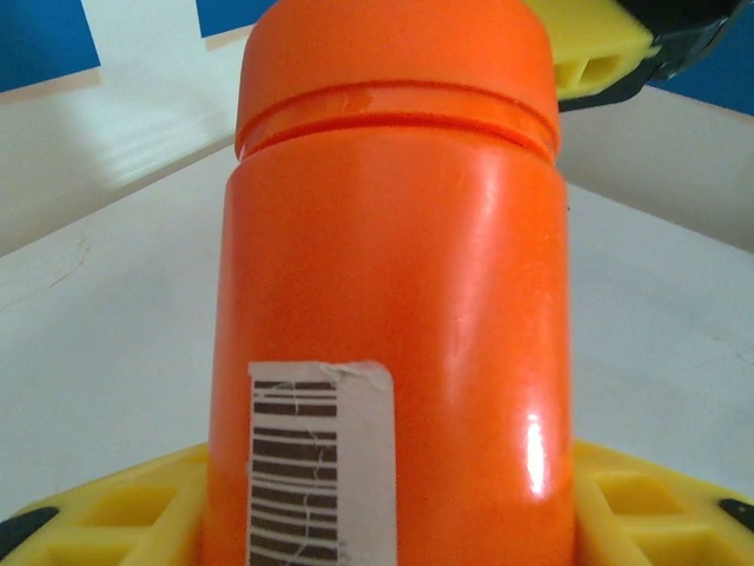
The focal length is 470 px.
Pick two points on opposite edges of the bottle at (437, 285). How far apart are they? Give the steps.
Actual size: about 4.8 cm
Opposite edges: (220, 267), (568, 296)
Size in pixels = sqrt((568 - 220)^2 + (296 - 267)^2) = 349 px
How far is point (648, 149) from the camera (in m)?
0.598
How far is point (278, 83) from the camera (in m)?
0.061
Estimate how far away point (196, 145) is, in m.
0.584
